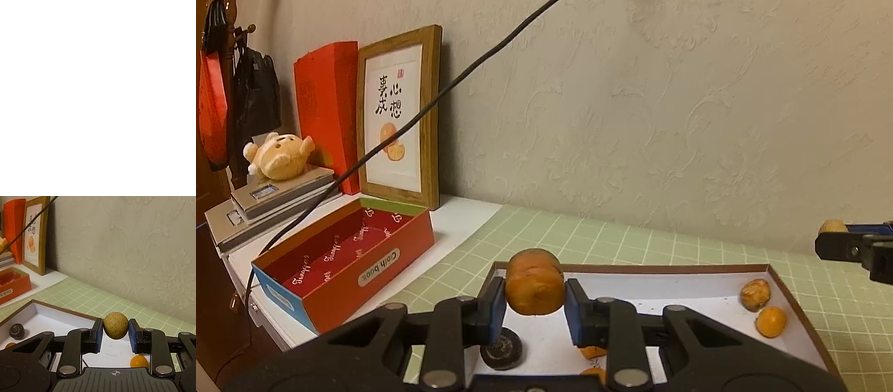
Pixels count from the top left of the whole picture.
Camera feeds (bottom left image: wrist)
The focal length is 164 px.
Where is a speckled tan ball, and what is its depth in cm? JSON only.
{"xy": [115, 325], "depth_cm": 13.2}
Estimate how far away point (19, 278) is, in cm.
49.9
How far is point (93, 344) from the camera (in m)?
0.09
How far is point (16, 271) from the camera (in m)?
0.60
